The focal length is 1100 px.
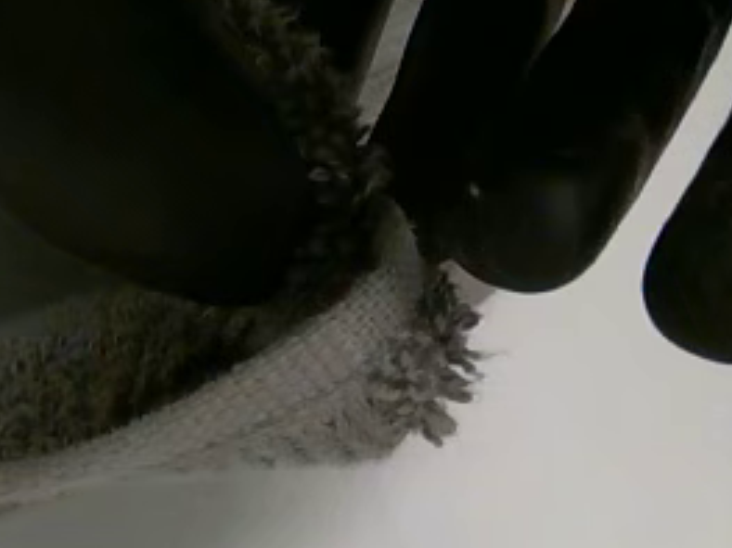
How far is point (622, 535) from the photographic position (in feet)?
0.969

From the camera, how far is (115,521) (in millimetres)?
186

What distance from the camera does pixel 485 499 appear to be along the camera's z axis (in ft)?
0.852

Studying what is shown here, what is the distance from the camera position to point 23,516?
0.574ft

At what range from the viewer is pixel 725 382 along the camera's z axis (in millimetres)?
380

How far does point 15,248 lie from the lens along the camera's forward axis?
0.639ft

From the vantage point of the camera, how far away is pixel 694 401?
14.09 inches

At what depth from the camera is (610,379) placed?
32.4 centimetres

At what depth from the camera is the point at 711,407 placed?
0.365 m
